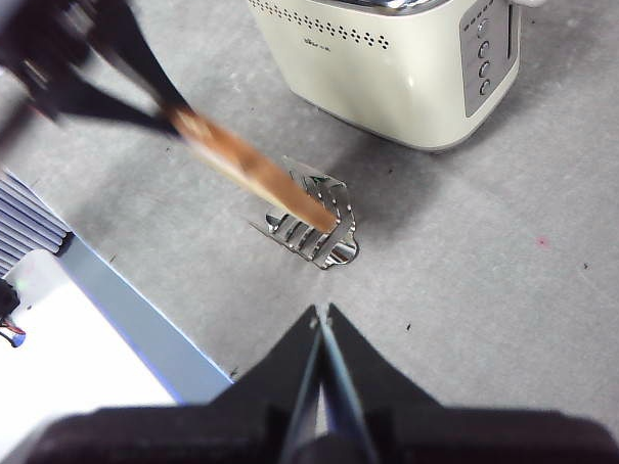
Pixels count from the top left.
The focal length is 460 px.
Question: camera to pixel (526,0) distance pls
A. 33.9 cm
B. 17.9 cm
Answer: A. 33.9 cm

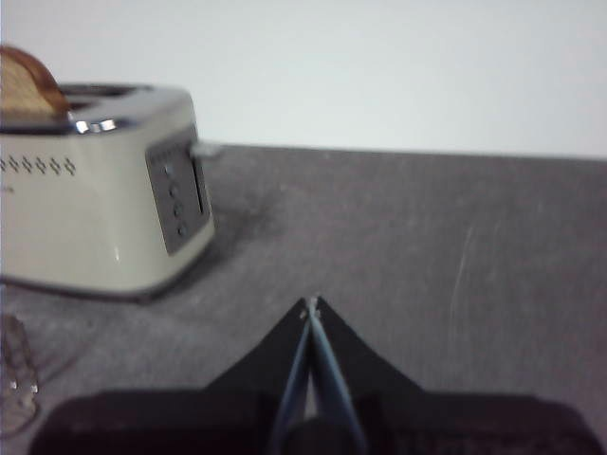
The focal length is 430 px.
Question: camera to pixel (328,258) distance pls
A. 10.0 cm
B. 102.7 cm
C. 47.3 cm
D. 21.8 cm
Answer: C. 47.3 cm

